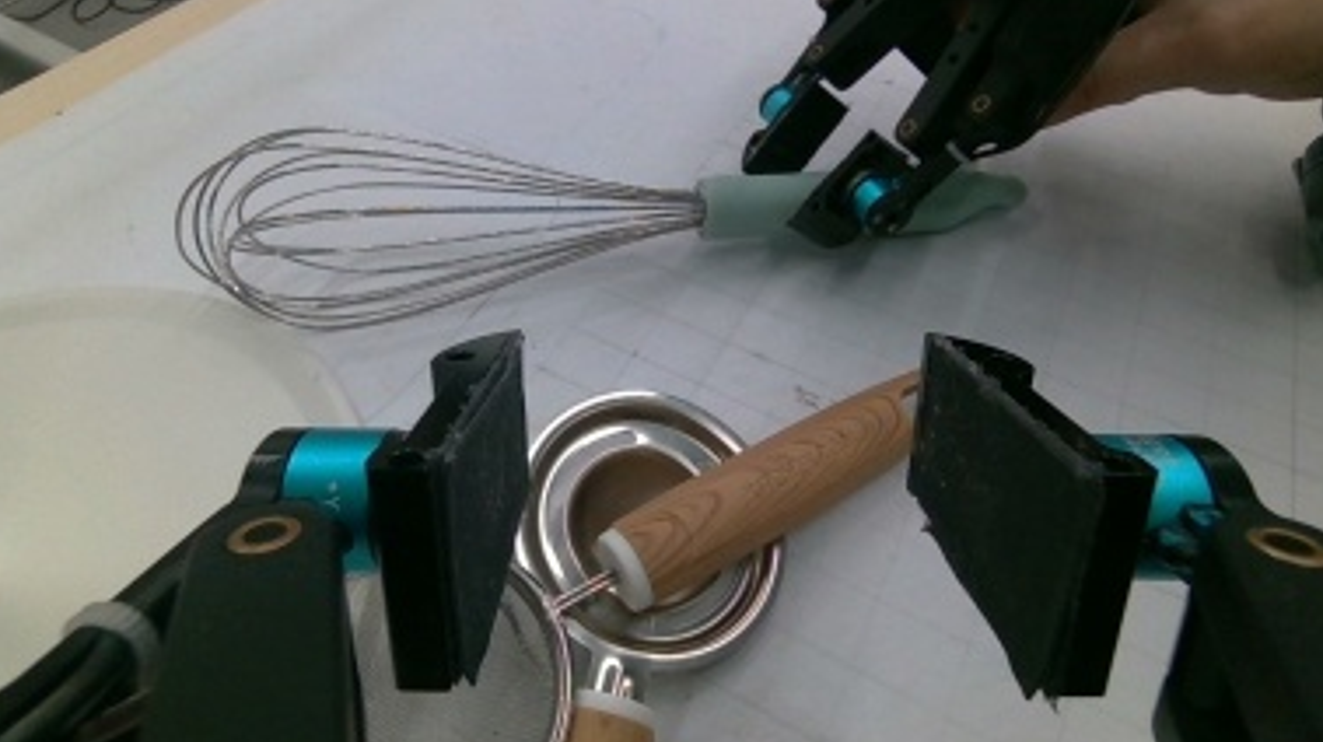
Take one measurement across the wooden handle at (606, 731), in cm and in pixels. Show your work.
Actual span ≈ 1.7 cm
Opposite edges: (572, 731), (652, 731)
Span in pixels = 652 − 572 = 80 px
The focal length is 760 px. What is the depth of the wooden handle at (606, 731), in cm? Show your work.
Distance = focal length × actual span ÷ span in pixels = 760 × 1.7 ÷ 80 = 16.1 cm
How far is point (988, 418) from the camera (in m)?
0.085
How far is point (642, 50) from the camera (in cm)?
36.4
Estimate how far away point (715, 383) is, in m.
0.238
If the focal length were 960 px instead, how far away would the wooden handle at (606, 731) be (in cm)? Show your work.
Distance = focal length × actual span ÷ span in pixels = 960 × 1.7 ÷ 80 = 20.4 cm
